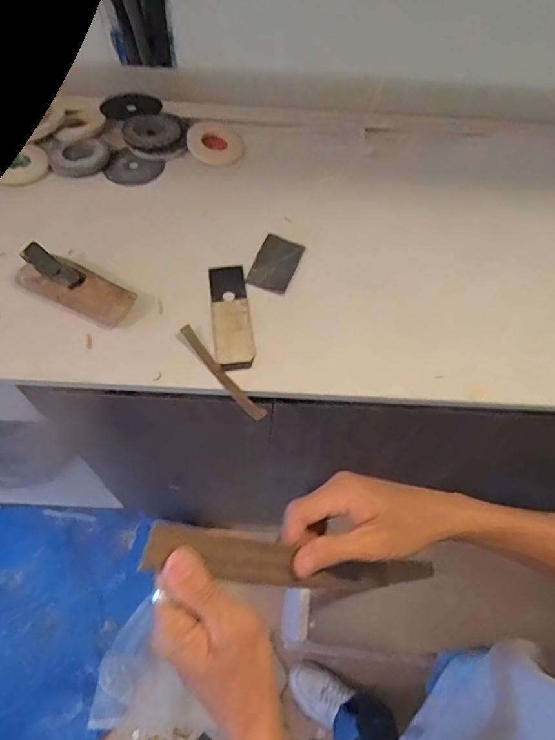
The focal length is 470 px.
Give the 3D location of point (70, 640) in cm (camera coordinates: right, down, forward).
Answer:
(-53.7, 69.9, 122.9)

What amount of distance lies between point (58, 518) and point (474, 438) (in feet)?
3.804

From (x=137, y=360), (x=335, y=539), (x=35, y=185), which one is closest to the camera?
(x=335, y=539)

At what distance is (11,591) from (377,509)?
1327mm

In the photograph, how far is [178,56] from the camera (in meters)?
0.863

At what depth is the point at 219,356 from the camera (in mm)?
627

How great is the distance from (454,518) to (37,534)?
1.325 meters

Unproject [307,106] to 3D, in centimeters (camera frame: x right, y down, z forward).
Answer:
(5.7, -49.8, 89.9)

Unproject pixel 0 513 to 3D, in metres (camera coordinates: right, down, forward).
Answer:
(-0.795, 0.411, 1.366)

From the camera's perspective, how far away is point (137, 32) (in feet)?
2.674

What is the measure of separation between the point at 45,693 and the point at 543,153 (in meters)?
1.656

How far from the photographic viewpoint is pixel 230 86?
90.0cm

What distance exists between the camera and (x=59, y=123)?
84.5 centimetres

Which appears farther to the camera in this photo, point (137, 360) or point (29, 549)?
point (29, 549)

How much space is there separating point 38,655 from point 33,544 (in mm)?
281

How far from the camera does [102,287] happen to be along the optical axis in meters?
0.648

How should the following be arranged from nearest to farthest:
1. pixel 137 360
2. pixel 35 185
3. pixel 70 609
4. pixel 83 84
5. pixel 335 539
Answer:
pixel 335 539 → pixel 137 360 → pixel 35 185 → pixel 83 84 → pixel 70 609

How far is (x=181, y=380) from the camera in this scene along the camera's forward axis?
0.610 meters

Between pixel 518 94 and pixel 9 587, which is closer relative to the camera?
pixel 518 94

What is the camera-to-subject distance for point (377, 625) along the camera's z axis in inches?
35.95

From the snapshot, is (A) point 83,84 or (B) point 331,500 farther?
(A) point 83,84

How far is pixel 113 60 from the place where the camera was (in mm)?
857

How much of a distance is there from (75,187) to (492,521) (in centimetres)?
76.9
